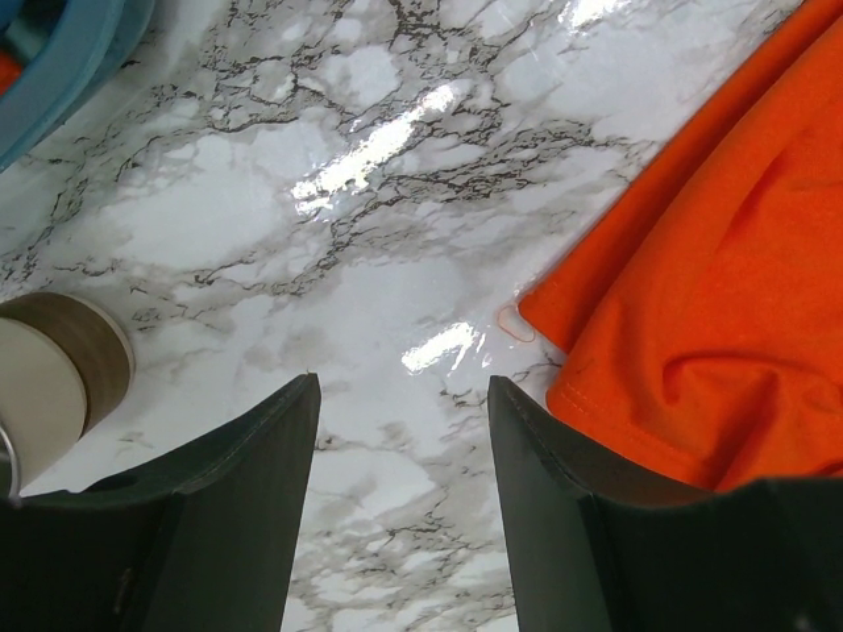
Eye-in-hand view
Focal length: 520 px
Question: By how much should the gripper move forward to bring its tips level with the orange t-shirt near (694,310), in cm? Just the number.
Answer: 7.0

Question: I need to center on the orange t-shirt near (694,310). Shift left or right?
Answer: right

